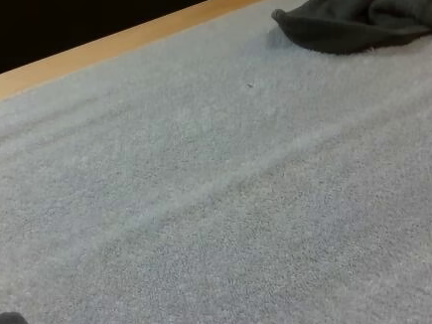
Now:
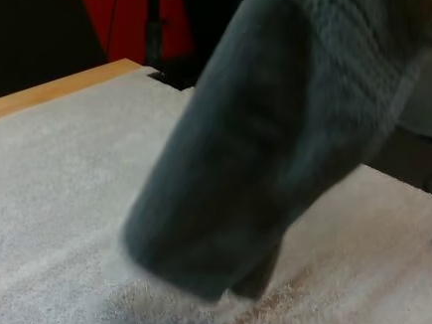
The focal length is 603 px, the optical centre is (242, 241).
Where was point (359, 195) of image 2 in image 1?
out of view
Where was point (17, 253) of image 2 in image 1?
[291, 125]
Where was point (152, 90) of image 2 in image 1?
out of view
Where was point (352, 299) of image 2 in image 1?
out of view
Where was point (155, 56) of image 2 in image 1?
out of view
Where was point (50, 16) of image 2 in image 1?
out of view
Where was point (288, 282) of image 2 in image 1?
out of view
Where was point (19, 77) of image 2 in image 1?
out of view
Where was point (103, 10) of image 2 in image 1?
out of view
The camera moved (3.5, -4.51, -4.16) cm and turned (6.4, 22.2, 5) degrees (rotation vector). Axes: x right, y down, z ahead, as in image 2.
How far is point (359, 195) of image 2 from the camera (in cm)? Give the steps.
In image 1: out of view, so can't triangulate
Depth by eye ≈ 65.5 cm
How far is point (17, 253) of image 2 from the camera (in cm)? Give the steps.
In image 1: (291, 125)
Lens distortion: small
Without the rotation = (291, 125) rotated by (-6.4, -22.2, -5) degrees = (44, 197)
Parallax in y = 197 − 253 = -56 px
Pixels from centre = 197 − 241 = -44 px
Depth = (focal length × move down − pixels from centre × move ahead) / parallax = (603 × (-4.51) − (-44) × (-4.16)) / (-56) = (-2719.53 − 183.04) / (-56) = -2902.57 / (-56) = 51.8 cm
